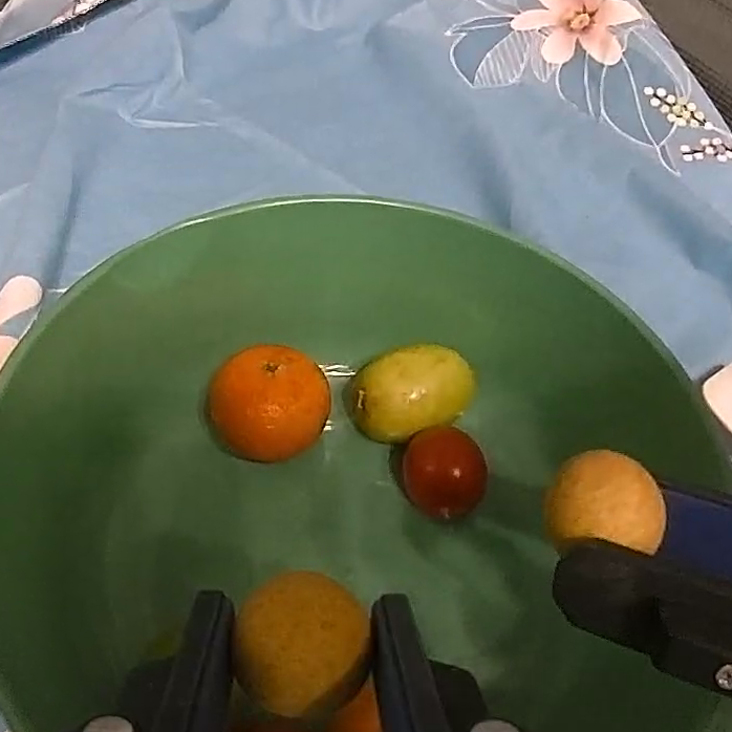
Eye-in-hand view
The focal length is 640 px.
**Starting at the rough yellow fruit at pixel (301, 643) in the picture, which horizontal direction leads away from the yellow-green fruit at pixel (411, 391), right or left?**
left

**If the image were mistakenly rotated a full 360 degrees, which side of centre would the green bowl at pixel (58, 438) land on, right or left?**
left

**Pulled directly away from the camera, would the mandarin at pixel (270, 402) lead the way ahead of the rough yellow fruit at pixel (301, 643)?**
yes

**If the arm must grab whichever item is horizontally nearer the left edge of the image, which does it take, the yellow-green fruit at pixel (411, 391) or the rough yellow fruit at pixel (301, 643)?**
the rough yellow fruit

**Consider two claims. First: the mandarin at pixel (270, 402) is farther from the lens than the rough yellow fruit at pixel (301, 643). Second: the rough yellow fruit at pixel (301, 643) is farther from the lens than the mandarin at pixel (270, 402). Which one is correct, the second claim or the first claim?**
the first claim

